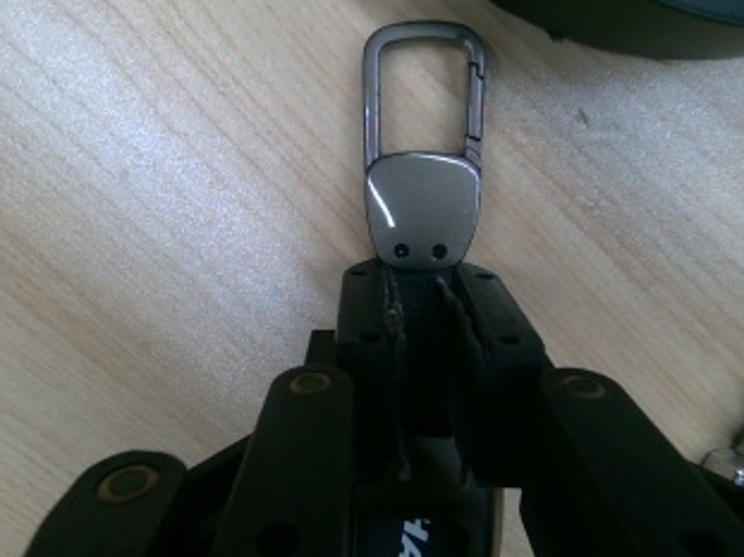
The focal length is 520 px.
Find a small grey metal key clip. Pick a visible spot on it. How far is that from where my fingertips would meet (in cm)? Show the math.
Where the fingertips would meet: pixel (413, 317), depth ≈ 11.2 cm
Small grey metal key clip: pixel (424, 185), depth ≈ 8.0 cm
Ahead = object depth − fingertip depth = 8.0 − 11.2 = -3.2 cm
Right of the fingertips ≈ -0.1 cm
Down from the fingertips ≈ -2.2 cm
Straight-line distance = √(ahead² + right² + down²) = √((-3.2)² + (-0.1)² + (-2.2)²) = 3.9 cm
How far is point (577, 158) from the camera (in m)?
0.098
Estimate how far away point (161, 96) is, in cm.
9.6
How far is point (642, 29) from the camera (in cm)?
7.5
